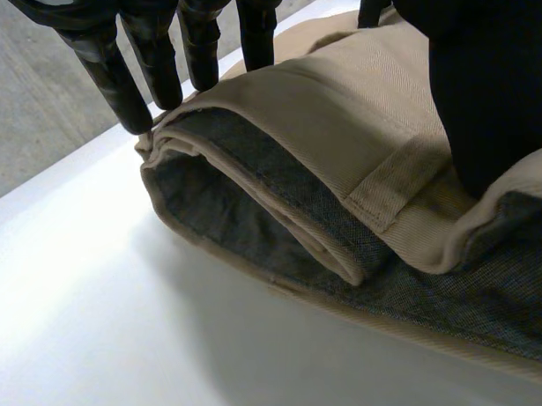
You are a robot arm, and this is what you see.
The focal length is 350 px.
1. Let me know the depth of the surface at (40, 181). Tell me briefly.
The distance from the camera to the surface at (40, 181) is 17.9 in.
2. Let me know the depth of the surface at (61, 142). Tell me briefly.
The distance from the camera to the surface at (61, 142) is 20.4 in.
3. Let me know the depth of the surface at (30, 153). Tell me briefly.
The distance from the camera to the surface at (30, 153) is 19.5 in.
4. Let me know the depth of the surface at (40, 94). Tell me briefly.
The distance from the camera to the surface at (40, 94) is 19.3 in.
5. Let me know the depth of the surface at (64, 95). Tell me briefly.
The distance from the camera to the surface at (64, 95) is 20.0 in.
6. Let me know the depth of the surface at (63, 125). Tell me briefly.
The distance from the camera to the surface at (63, 125) is 20.3 in.
